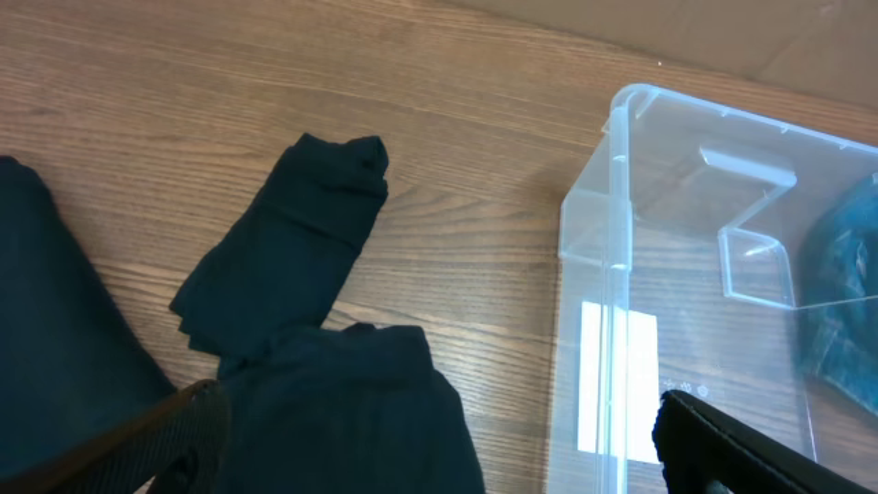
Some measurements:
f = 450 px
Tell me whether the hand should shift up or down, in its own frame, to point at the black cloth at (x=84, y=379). down
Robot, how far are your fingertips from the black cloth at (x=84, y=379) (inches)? 11.3 in
